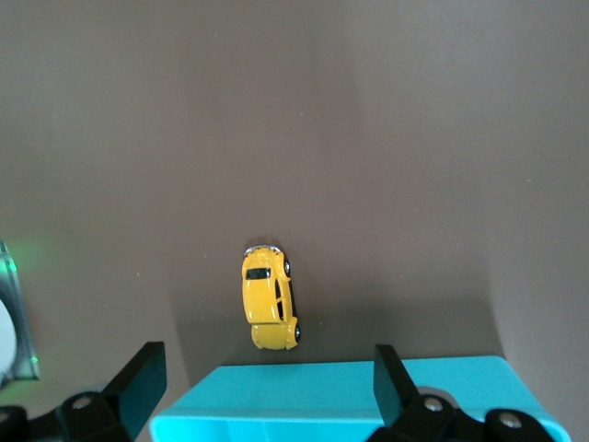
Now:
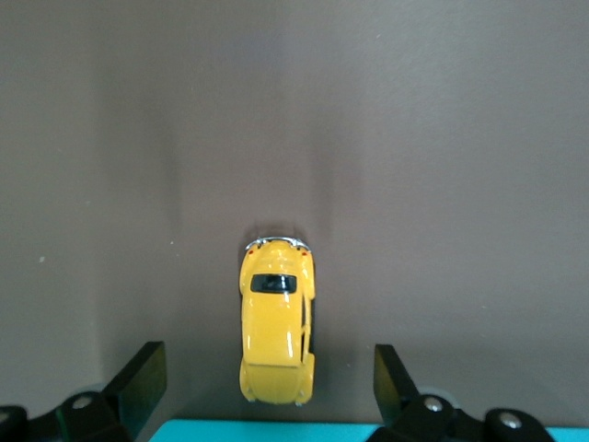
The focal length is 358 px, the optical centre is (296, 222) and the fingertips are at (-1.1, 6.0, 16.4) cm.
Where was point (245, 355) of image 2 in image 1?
[249, 321]
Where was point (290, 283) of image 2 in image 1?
[266, 272]
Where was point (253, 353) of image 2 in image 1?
[253, 318]
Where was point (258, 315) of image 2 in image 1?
[251, 294]
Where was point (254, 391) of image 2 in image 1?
[260, 342]
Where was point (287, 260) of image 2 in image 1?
[265, 258]
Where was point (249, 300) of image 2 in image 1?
[246, 285]
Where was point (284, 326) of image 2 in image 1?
[264, 297]
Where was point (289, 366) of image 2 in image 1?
[274, 323]
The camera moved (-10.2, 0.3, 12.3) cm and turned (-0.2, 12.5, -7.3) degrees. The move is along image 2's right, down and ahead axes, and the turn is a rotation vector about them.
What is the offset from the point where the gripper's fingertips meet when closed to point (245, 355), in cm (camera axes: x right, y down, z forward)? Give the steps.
Match in image 1: (249, 321)
Lens distortion: small
With the camera's turn undone = (249, 321) rotated by (0.2, -12.5, 7.3) degrees = (153, 313)
Shift in x = 153 − 245 = -92 px
Pixels from centre = 153 − 296 = -143 px
Depth = (focal length × move right − pixels from centre × move ahead) ÷ shift = (358 × (-10.2) − (-143) × 12.3) ÷ (-92) = (-3651.6 − (-1758.9)) ÷ (-92) = -1892.7 ÷ (-92) = 20.6 cm
Right of the camera = (x − centre x) × depth ÷ focal length = (245 − 296) × 20.6 ÷ 358 = -2.9 cm
Down from the camera = (y − centre y) × depth ÷ focal length = (355 − 222) × 20.6 ÷ 358 = 7.7 cm
Offset = (right, down, depth) − fingertips = (-2.9, 7.7, 20.6) − (-1.1, 6.0, 16.4) = (-1.8, 1.7, 4.2) cm
Is that point where the fingertips would close? no
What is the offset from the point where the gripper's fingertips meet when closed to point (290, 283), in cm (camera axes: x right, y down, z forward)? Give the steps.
Match in image 1: (266, 272)
Lens distortion: small
With the camera's turn undone = (266, 272) rotated by (0.2, -12.5, 7.3) degrees = (178, 263)
Shift in x = 178 − 290 = -112 px
Pixels from centre = 178 − 296 = -118 px
Depth = (focal length × move right − pixels from centre × move ahead) ÷ shift = (358 × (-10.2) − (-118) × 12.3) ÷ (-112) = (-3651.6 − (-1451.4)) ÷ (-112) = -2200.2 ÷ (-112) = 19.6 cm
Right of the camera = (x − centre x) × depth ÷ focal length = (290 − 296) × 19.6 ÷ 358 = -0.3 cm
Down from the camera = (y − centre y) × depth ÷ focal length = (283 − 222) × 19.6 ÷ 358 = 3.3 cm
Offset = (right, down, depth) − fingertips = (-0.3, 3.3, 19.6) − (-1.1, 6.0, 16.4) = (0.8, -2.7, 3.2) cm
Is that point where the fingertips would close? no
